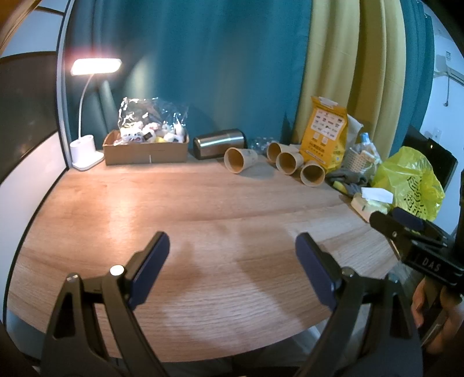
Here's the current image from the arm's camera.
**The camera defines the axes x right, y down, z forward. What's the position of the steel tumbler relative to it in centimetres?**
-2.9, -13.5, 53.2

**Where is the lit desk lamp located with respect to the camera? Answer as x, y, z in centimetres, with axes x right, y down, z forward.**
-42.7, -12.8, 39.5

